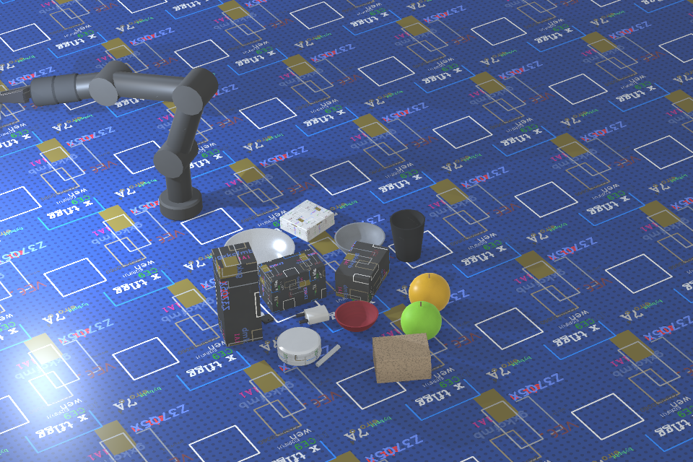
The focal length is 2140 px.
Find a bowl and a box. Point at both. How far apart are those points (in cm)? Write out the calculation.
Bowl: pixel (356, 315), depth ≈ 423.4 cm
Box: pixel (362, 271), depth ≈ 426.3 cm
Gap in the image plane ≈ 8.7 cm
Depth gap = 426.3 − 423.4 = 2.9 cm
Distance = √(gap in the image plane² + depth gap²) = √(8.7² + 2.9²) = 9.2 cm
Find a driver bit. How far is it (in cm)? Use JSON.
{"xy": [328, 355], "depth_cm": 413.2}
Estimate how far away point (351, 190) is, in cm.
459.9
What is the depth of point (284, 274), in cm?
423.1
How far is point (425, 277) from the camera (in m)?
4.21
